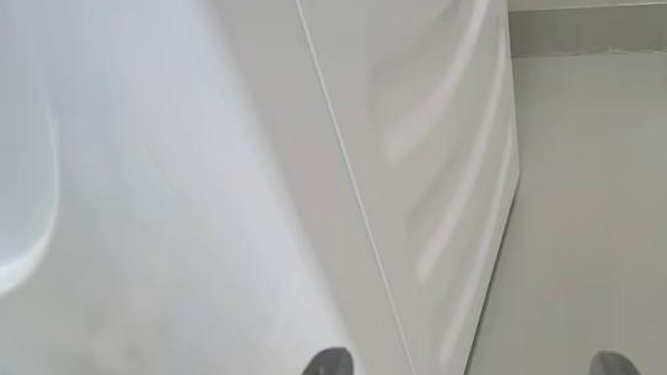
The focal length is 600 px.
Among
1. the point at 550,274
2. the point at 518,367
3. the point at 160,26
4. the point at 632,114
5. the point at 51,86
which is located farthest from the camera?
the point at 632,114

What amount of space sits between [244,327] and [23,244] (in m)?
0.13

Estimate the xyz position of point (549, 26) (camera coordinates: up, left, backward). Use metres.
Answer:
(0.243, -0.322, -0.906)

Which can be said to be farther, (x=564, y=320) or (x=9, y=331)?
(x=564, y=320)

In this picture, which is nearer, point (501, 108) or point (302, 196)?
point (302, 196)

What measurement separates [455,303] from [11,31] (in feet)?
1.07

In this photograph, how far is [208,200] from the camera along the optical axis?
26.3cm

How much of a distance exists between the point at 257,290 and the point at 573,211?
17.88 inches

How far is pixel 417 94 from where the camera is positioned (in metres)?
0.36

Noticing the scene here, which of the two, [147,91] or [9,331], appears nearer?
[147,91]

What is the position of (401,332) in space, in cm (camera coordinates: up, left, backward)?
(-8.6, -4.0, -35.5)

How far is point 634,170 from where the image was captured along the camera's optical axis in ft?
2.18

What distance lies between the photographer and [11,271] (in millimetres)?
377

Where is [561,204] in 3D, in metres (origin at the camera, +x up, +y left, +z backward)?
(-0.016, -0.252, -0.651)

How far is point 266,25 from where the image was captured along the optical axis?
0.23m

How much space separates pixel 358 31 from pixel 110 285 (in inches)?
7.06

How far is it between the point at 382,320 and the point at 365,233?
5.4 centimetres

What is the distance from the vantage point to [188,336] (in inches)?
13.51

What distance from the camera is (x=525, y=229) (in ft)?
2.08

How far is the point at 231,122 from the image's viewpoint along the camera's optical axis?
0.23 m

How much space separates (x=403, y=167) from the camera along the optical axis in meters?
0.35

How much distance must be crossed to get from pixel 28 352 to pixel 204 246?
0.22 meters

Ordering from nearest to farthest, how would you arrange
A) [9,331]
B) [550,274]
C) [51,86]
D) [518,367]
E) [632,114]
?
[51,86] < [9,331] < [518,367] < [550,274] < [632,114]
